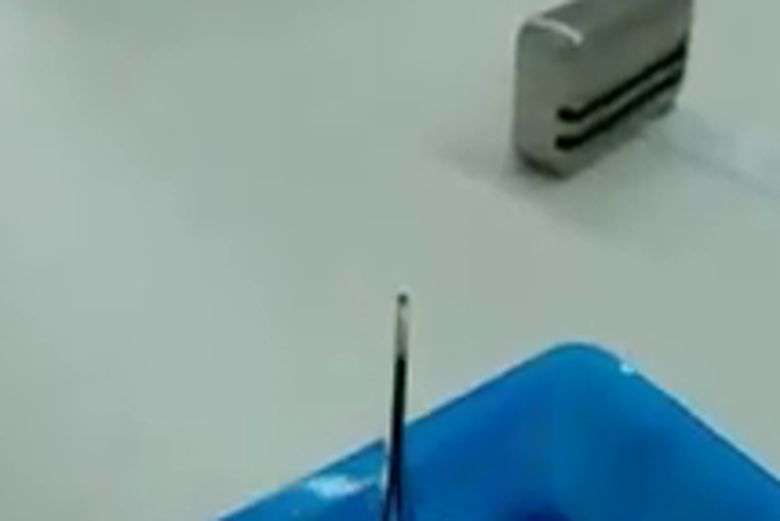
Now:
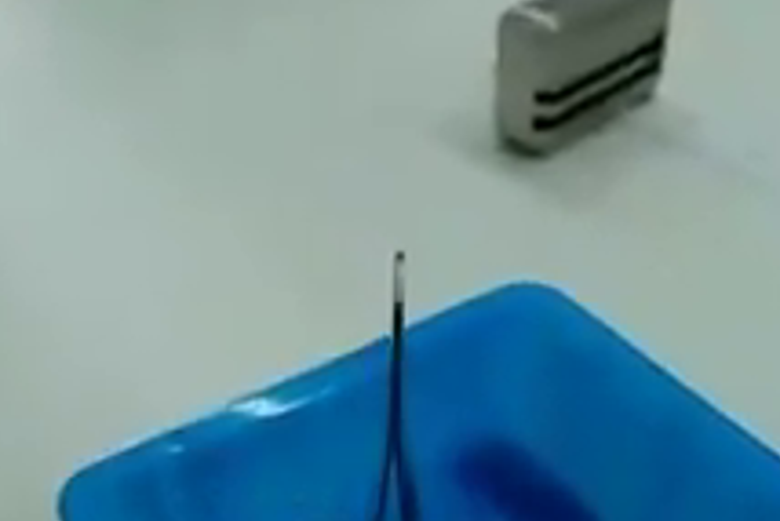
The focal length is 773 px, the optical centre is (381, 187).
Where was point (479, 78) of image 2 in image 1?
[492, 90]
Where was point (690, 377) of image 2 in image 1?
[735, 422]
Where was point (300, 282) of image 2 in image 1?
[317, 326]
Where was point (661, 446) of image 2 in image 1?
out of view
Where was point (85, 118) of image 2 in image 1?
[79, 140]
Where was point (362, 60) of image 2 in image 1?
[369, 72]
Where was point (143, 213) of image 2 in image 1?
[144, 248]
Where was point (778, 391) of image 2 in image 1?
out of view
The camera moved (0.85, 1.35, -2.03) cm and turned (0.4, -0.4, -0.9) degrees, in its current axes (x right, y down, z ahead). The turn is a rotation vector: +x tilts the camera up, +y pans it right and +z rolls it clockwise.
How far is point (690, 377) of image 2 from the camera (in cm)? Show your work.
In image 1: (735, 422)
Lens distortion: too large to triangulate
Estimated depth ≈ 22.5 cm
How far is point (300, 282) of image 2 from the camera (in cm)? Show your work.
In image 1: (317, 326)
Lens distortion: small
With the camera's turn undone = (317, 326) rotated by (-0.4, 0.4, 0.9) degrees = (320, 331)
Parallax in y = 331 − 282 = 49 px
Pixels from centre = 331 − 187 = 144 px
Depth = (focal length × move down − pixels from centre × move ahead) / parallax = (773 × 1.35 − 144 × (-2.03)) / 49 = (1043.55 − (-292.32)) / 49 = 1335.87 / 49 = 27.3 cm
